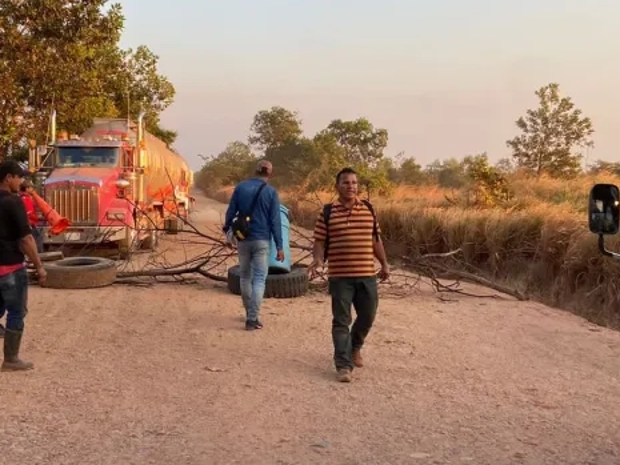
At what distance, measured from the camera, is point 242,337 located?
7.91m

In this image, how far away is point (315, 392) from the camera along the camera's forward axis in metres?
5.96

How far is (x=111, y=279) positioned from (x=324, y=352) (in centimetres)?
507

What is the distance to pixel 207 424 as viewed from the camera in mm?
5067

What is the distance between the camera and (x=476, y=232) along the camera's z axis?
15202 mm

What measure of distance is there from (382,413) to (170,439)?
1.68 meters

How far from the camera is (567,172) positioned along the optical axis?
31.7 meters

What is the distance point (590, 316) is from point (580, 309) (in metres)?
0.33

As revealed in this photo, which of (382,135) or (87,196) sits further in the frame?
(382,135)

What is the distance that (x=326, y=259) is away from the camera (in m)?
6.68

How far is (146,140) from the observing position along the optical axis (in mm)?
18183

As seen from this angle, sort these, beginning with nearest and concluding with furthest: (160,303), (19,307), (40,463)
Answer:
(40,463)
(19,307)
(160,303)

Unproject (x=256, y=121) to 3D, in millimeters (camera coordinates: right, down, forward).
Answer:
(-5309, -10951, 68457)

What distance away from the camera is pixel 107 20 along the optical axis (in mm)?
17459

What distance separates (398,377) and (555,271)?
26.2 feet

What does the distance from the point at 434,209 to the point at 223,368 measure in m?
11.9

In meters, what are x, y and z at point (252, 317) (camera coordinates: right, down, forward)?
(-0.69, 1.01, 8.29)

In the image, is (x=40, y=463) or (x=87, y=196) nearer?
(x=40, y=463)

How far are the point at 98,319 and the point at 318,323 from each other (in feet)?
9.18

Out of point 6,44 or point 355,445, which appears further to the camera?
point 6,44

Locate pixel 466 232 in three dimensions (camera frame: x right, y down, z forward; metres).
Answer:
(3.30, -0.01, 15.42)

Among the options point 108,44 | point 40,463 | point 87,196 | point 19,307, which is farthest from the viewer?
point 108,44

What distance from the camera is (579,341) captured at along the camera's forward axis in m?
8.81
